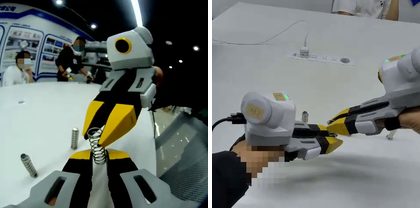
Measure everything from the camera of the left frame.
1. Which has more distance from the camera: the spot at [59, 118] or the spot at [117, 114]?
spot at [59, 118]
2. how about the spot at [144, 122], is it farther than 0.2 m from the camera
Yes.
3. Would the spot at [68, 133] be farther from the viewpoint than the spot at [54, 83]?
No.
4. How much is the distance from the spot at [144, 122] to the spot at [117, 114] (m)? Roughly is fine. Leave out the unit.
0.42
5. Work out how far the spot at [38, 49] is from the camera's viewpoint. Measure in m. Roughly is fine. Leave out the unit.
1.43
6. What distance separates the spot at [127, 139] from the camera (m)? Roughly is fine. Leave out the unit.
0.28
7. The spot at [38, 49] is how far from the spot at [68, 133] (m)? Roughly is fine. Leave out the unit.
2.26
